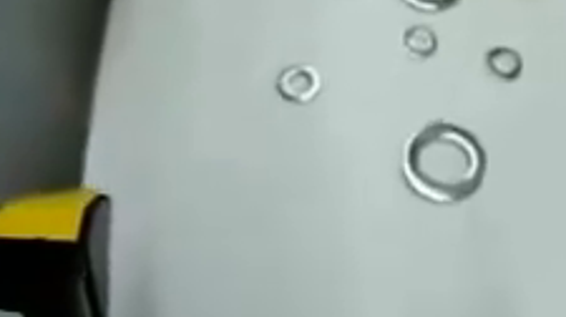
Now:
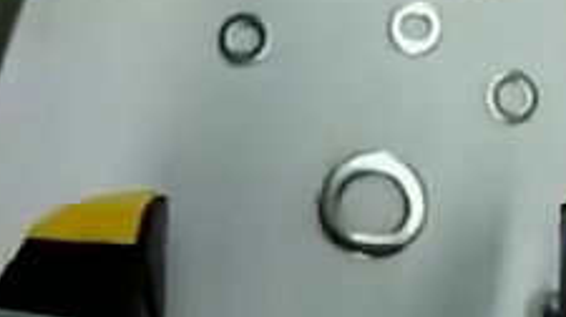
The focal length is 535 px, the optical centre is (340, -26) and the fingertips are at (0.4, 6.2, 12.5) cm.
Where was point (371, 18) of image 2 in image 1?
[383, 46]
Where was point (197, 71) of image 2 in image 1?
[267, 113]
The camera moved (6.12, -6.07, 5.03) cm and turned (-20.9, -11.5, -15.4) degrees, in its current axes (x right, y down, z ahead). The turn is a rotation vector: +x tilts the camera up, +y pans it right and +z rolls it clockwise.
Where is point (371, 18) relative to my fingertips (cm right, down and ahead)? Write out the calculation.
Match in image 1: (383, 46)
Lens distortion: small
Corrected for the turn = (383, 46) rotated by (20.9, 11.5, 15.4) degrees = (501, -126)
Parallax in y = -126 − 18 = -144 px
Pixels from centre = -126 − (-26) = -100 px
Depth = (focal length × move down − pixels from centre × move ahead) / parallax = (535 × (-6.07) − (-100) × 5.03) / (-144) = (-3247.45 − (-503)) / (-144) = -2744.45 / (-144) = 19.1 cm
Right of the camera = (x − centre x) × depth / focal length = (371 − 340) × 19.1 / 535 = 1.1 cm
Down from the camera = (y − centre y) × depth / focal length = (18 − (-26)) × 19.1 / 535 = 1.6 cm
Offset = (right, down, depth) − fingertips = (1.1, 1.6, 19.1) − (0.4, 6.2, 12.5) = (0.7, -4.6, 6.6) cm
If I closed now, would that point be between the fingertips? no
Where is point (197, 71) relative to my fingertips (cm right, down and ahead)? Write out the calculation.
Match in image 1: (267, 113)
Lens distortion: small
Corrected for the turn = (267, 113) rotated by (20.9, 11.5, 15.4) degrees = (368, -93)
Parallax in x = 368 − 197 = 171 px
Pixels from centre = 368 − 340 = 28 px
Depth = (focal length × move right − pixels from centre × move ahead) / parallax = (535 × 6.12 − 28 × 5.03) / 171 = (3274.2 − 140.84) / 171 = 3133.36 / 171 = 18.3 cm
Right of the camera ≈ -5.1 cm
Down from the camera ≈ 3.4 cm
Offset = (right, down, depth) − fingertips = (-5.1, 3.4, 18.3) − (0.4, 6.2, 12.5) = (-5.5, -2.8, 5.8) cm
If I closed now, would that point be between the fingertips? no
